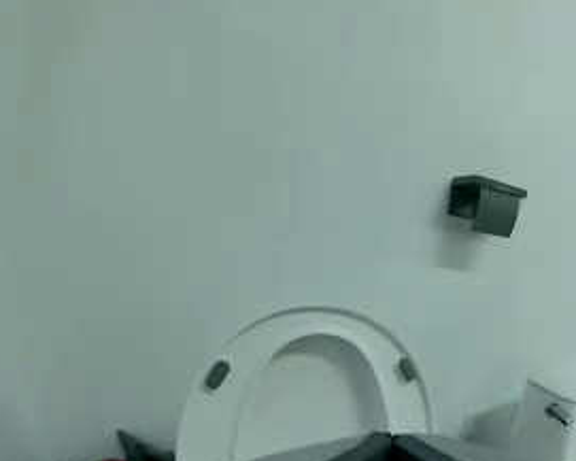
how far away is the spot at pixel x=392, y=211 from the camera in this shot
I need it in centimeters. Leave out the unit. 75.9
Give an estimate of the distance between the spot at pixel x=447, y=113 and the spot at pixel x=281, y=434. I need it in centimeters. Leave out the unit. 81.7
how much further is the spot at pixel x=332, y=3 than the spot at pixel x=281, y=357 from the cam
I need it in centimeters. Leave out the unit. 30.3
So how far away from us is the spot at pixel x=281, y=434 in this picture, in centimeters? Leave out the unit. 40.6
